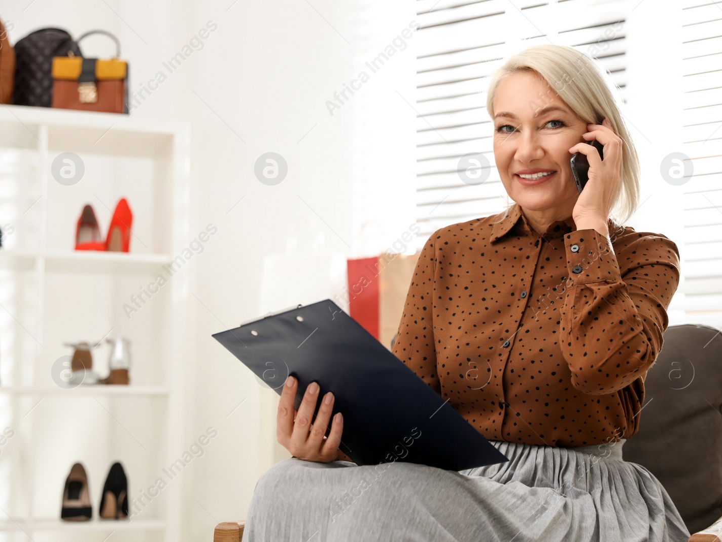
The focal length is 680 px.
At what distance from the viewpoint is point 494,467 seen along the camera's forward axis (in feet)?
3.86

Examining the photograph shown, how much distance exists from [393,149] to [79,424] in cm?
175

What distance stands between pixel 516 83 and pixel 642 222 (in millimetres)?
1207

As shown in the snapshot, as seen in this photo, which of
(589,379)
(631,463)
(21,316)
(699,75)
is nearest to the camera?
(589,379)

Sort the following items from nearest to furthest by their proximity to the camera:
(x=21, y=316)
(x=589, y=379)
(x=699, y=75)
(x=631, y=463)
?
(x=589, y=379) → (x=631, y=463) → (x=699, y=75) → (x=21, y=316)

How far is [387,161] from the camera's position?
9.43 feet

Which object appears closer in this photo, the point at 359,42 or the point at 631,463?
the point at 631,463

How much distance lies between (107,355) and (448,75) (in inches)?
72.8

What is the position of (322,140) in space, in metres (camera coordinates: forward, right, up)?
(2.92, -0.16, 0.56)

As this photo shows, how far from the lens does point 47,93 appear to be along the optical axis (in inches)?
97.5

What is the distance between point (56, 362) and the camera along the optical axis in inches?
110

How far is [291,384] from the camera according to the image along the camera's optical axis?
1070 mm

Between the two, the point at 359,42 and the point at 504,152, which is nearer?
the point at 504,152

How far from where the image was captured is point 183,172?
248 cm

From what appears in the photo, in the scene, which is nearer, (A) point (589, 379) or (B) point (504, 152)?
(A) point (589, 379)

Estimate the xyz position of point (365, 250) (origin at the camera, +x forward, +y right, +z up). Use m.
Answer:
(2.84, 0.02, 0.09)

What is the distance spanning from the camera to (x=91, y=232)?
255 centimetres

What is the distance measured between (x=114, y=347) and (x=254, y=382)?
61 cm

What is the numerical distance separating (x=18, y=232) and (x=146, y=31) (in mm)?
1043

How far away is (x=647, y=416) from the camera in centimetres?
154

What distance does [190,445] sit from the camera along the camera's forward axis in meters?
2.86

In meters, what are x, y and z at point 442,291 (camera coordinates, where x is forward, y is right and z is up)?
(1.41, 0.17, -0.04)

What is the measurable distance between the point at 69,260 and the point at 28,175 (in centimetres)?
62
